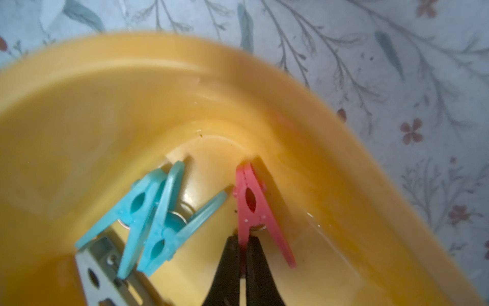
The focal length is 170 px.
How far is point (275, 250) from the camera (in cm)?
10.0
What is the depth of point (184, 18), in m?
0.089
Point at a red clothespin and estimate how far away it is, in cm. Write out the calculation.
Position in the image: (255, 215)
Opposite edges: (238, 228), (272, 214)
Apparent size = √((272 − 238)² + (228 − 214)²) = 37 px
Actual size ≈ 1.9 cm
Depth = focal length × actual size / apparent size = 170 × 1.9 / 37 = 8.7 cm
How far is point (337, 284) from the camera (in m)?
0.104
